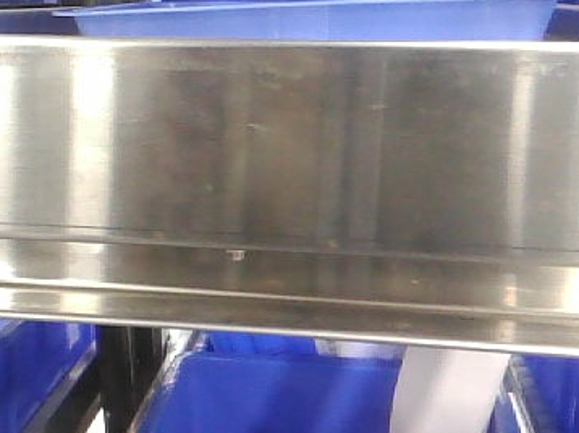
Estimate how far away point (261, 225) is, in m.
0.263
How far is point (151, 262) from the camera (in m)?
0.306
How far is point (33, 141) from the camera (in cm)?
26.6
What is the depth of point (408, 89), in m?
0.245
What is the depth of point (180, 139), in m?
0.260
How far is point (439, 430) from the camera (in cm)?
82.4
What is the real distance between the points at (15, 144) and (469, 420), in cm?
65.5
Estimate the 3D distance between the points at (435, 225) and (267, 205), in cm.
5.4
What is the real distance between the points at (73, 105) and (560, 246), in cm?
16.3
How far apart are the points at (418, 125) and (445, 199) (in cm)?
2.5
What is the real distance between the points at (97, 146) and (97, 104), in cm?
1.4
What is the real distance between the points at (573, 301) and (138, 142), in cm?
16.4
